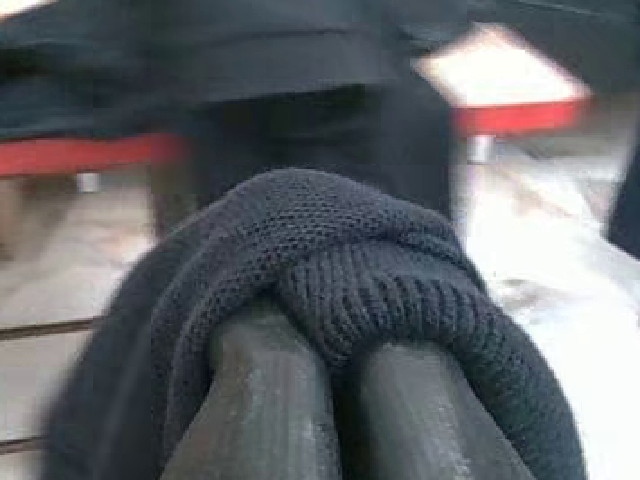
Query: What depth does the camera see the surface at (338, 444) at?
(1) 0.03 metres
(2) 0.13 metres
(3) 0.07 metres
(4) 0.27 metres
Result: 3
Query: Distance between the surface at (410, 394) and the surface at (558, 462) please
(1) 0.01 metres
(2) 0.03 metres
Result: 2
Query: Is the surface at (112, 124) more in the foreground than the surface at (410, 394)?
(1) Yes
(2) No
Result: 2
